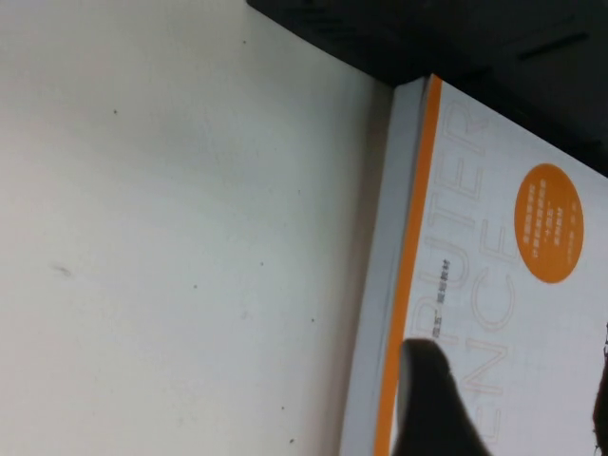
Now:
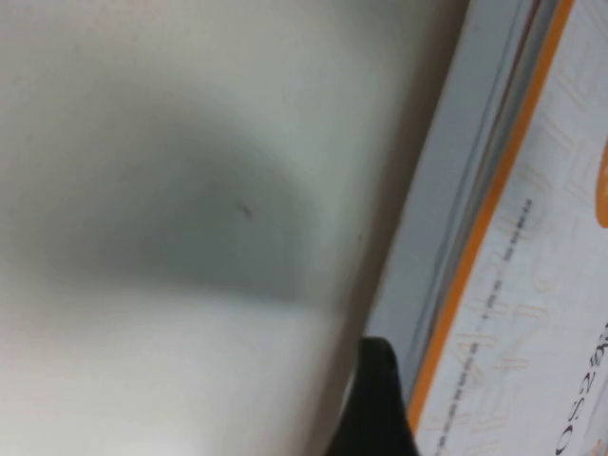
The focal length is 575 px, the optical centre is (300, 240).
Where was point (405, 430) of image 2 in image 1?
on the gripper
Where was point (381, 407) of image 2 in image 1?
on the gripper
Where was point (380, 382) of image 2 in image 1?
on the gripper
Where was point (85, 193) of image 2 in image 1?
out of view
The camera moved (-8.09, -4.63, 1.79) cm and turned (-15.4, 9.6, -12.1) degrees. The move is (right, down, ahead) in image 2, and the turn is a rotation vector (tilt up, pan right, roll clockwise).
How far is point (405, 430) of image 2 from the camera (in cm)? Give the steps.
Match in image 1: it moves with the camera, so can't triangulate
Depth by eye ≈ 8.0 cm
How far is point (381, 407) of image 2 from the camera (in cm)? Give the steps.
Match in image 1: it moves with the camera, so can't triangulate
Depth by eye ≈ 8.5 cm
